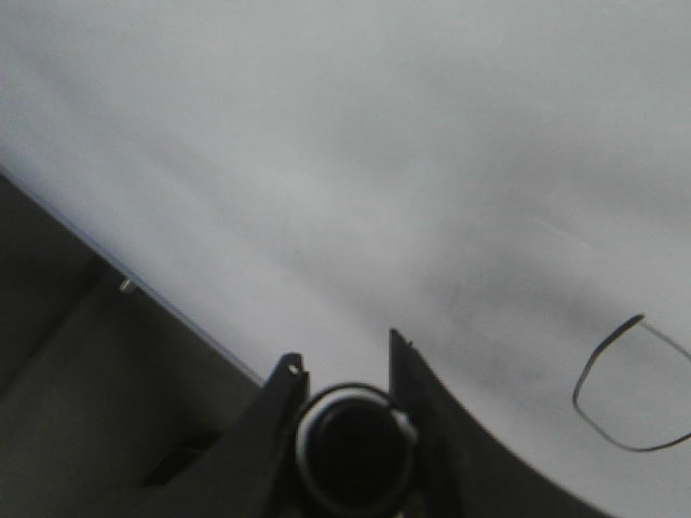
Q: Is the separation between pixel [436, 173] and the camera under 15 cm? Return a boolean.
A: false
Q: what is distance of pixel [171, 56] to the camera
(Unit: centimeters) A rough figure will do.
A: 28 cm
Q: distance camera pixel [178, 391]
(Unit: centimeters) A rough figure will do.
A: 118 cm
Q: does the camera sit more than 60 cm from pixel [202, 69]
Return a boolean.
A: false
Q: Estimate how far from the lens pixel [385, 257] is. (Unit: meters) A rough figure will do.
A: 0.27 m
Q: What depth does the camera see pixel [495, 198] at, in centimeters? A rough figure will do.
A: 21 cm
